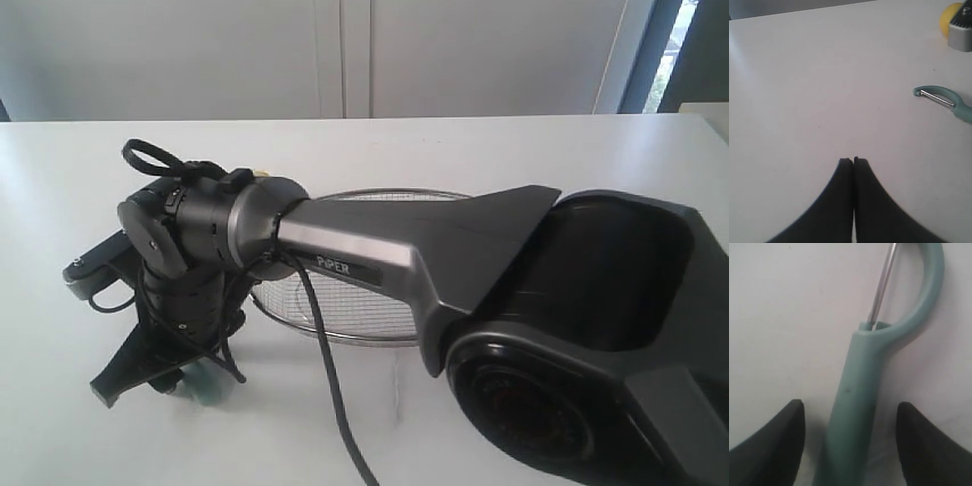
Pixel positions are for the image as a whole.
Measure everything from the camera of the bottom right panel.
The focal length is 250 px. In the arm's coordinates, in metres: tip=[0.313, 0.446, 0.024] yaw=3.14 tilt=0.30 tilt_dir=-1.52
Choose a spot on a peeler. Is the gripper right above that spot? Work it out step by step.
Peeler: pixel (864, 359)
Spot straight below the gripper: (854, 424)
Offset right in the image ≈ 0.003 m
Offset up in the image ≈ 0.031 m
Image right, in the arm's axes = (cos(yaw), sin(yaw)) = (cos(3.14), sin(3.14)) = (-1.000, 0.002)
Image up, in the arm's axes = (-sin(yaw), cos(yaw)) = (-0.002, -1.000)
Move = offset right × image right + offset up × image up = 0.003 × (-1.000, 0.002) + 0.031 × (-0.002, -1.000) = (-0.003, -0.031) m
Goal = tip + move = (0.313, 0.446) + (-0.003, -0.031) = (0.310, 0.415) m
Distance to move = √((-0.003)² + (-0.031)²) = 0.031 m
Lined up (within 0.02 m)? 0.031 ≥ 0.02, so no
